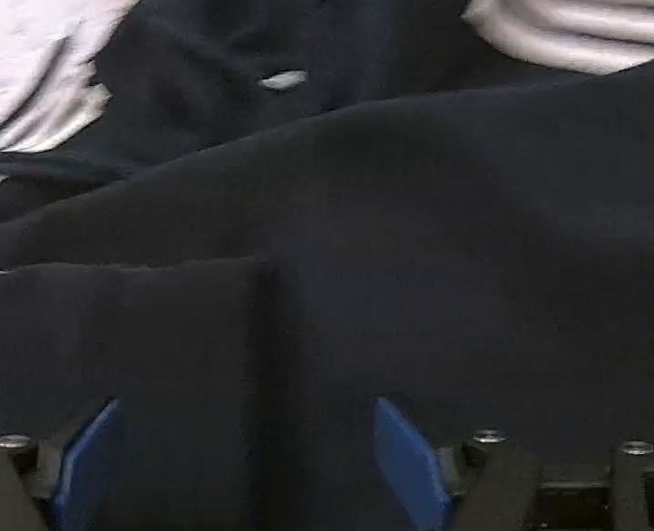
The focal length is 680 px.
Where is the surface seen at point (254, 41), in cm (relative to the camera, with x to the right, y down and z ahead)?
(-3.0, -9.6, 27.6)

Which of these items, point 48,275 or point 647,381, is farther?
point 48,275

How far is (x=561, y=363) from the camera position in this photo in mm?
182

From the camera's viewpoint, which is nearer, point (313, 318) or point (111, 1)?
point (313, 318)

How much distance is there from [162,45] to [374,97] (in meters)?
0.099

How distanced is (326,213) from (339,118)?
3.7 centimetres

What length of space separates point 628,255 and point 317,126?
117 millimetres

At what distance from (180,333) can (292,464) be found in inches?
2.29

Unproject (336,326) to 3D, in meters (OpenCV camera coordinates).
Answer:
(0.003, 0.019, 0.209)

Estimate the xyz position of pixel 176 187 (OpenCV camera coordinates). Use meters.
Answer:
(-0.056, -0.029, 0.245)

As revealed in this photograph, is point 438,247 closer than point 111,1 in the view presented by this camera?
Yes

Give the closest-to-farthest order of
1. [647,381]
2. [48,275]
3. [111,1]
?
1. [647,381]
2. [48,275]
3. [111,1]

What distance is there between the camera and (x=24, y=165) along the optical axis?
285 mm

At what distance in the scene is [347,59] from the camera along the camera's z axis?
0.842ft

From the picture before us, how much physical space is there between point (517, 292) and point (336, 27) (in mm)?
140

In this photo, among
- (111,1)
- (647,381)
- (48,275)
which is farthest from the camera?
(111,1)

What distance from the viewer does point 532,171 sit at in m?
0.207

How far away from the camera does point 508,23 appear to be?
238mm

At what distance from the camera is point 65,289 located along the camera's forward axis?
0.238 metres

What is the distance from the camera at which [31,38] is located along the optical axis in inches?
14.29

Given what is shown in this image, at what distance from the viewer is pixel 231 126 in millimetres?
255

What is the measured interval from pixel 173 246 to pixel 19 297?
2.62 inches

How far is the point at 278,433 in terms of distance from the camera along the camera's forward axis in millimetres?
202
